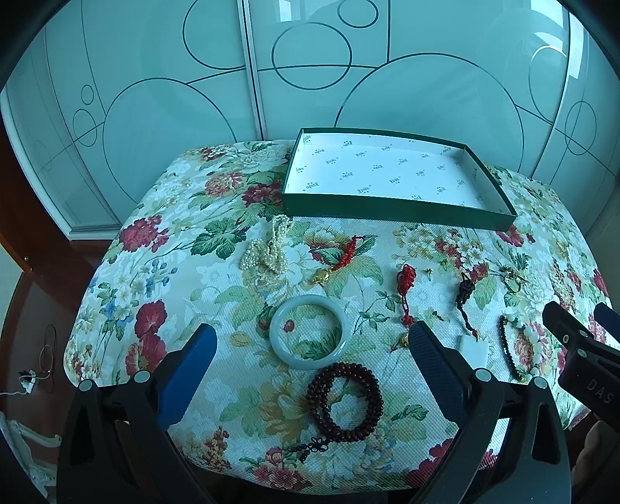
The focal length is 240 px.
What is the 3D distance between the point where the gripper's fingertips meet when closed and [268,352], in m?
0.087

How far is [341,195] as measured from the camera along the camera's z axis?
10.12 inches

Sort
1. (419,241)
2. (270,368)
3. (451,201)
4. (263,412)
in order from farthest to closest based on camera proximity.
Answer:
(451,201)
(419,241)
(270,368)
(263,412)

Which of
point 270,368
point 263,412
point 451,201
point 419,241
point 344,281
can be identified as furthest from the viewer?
point 451,201

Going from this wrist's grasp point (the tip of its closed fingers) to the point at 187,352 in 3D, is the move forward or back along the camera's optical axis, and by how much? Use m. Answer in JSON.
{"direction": "back", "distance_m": 0.050}

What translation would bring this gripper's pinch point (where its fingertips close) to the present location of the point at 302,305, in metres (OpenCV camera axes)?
(-0.009, 0.008, 0.088)

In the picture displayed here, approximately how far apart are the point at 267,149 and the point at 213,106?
0.182 meters

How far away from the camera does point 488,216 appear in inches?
9.81

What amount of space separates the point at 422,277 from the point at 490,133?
1.453 ft

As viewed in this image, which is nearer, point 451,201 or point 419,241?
point 419,241

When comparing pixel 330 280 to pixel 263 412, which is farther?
pixel 330 280

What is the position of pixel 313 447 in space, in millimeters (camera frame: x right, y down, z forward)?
(1, 140, 136)

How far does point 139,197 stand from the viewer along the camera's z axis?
640 millimetres

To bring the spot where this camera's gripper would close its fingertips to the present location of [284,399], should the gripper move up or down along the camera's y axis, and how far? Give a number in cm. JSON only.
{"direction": "down", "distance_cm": 7.8}

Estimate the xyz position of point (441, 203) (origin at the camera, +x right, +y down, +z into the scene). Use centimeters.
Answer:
(15.2, -6.6, 24.7)

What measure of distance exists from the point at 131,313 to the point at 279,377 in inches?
7.66

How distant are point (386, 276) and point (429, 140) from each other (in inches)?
12.40

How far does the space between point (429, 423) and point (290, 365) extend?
0.130 metres

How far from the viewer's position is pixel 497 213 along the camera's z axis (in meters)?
0.241

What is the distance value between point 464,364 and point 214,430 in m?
0.190

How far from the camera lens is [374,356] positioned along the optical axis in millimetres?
187

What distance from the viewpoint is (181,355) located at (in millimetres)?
79

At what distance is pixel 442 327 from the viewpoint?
0.196m

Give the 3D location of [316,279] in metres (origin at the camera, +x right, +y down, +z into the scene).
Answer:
(0.004, 0.019, 0.231)

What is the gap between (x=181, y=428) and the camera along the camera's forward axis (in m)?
0.145

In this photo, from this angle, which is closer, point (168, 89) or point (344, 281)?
point (344, 281)

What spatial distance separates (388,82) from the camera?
0.346 metres
